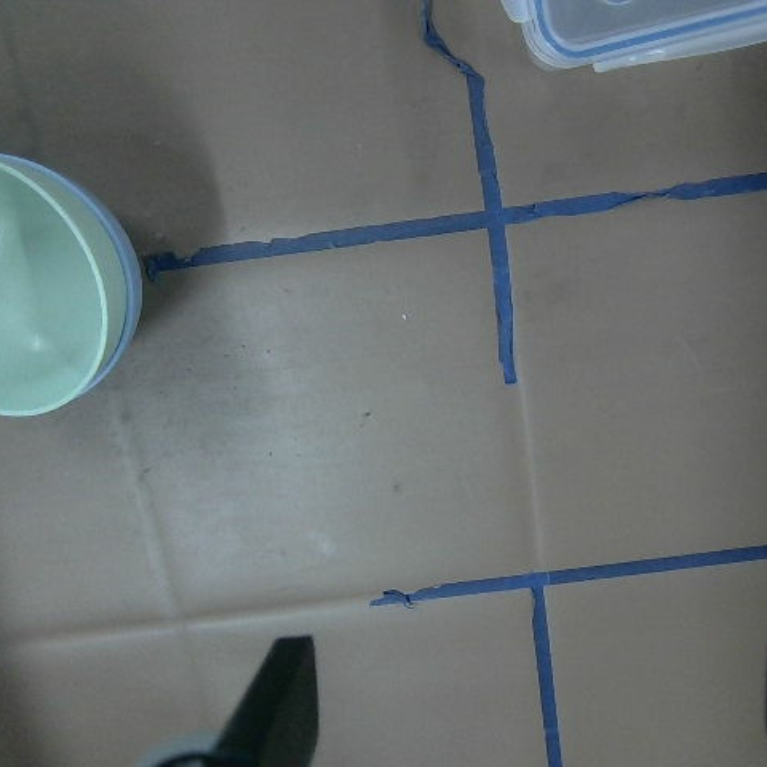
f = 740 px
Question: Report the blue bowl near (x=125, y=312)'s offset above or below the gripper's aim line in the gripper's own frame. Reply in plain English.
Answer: The up/down offset of the blue bowl near (x=125, y=312) from the tool axis, in the end effector's frame, is 0.072m up.

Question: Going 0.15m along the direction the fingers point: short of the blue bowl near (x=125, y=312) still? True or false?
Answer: true

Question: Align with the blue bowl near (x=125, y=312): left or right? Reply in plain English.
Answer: Relative to the gripper, the blue bowl near (x=125, y=312) is on the left.

